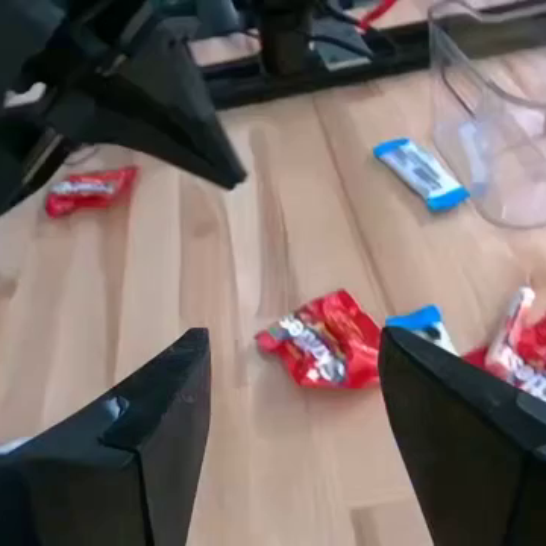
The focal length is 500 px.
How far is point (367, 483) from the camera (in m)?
0.255
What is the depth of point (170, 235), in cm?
40.7
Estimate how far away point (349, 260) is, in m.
0.358
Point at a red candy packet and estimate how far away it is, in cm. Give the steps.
Position in the image: (322, 338)
Endpoints: (291, 374), (374, 324)
Span in the image = sqrt((374 - 291)^2 + (374 - 324)^2) = 97 px
Physical span: about 6.1 cm
Depth = focal length * physical span / span in the image = 500 * 6.1 / 97 = 31.4 cm
